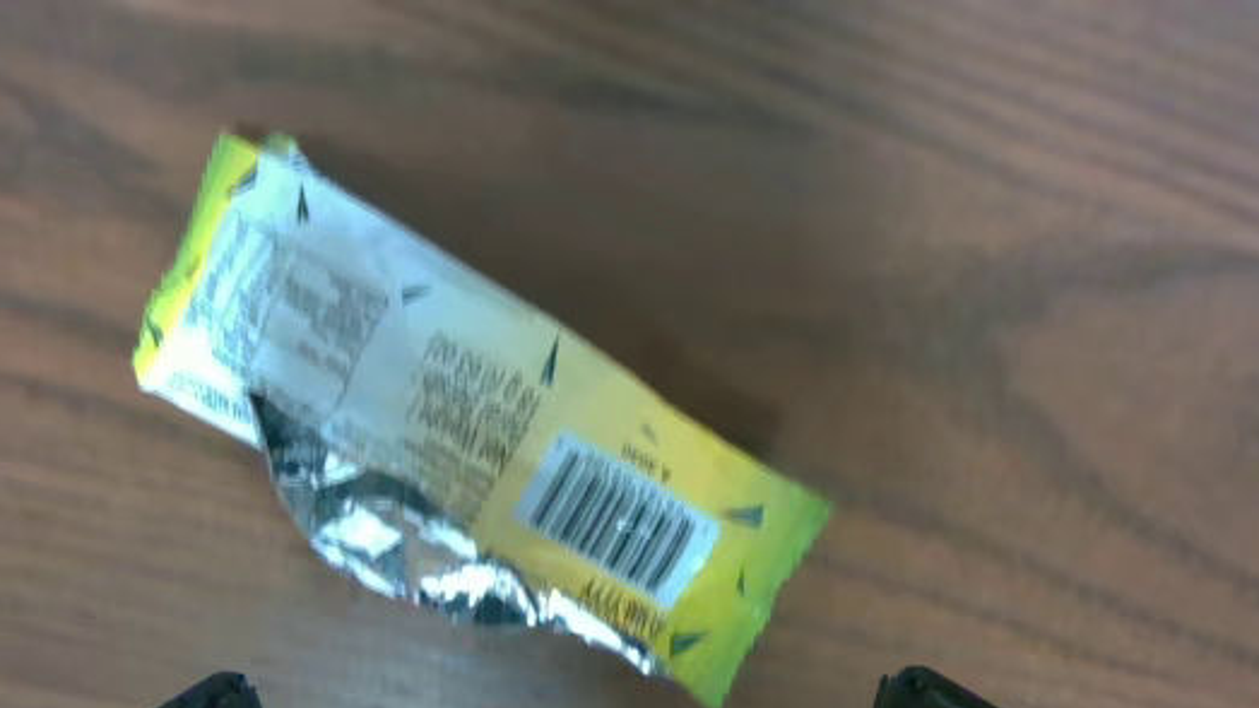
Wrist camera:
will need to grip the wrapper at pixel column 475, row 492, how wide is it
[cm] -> 5.6
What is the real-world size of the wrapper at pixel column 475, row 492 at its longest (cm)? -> 12.9
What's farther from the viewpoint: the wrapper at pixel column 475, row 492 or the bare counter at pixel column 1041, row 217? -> bare counter
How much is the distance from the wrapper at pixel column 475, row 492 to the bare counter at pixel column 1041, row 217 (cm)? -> 13.8
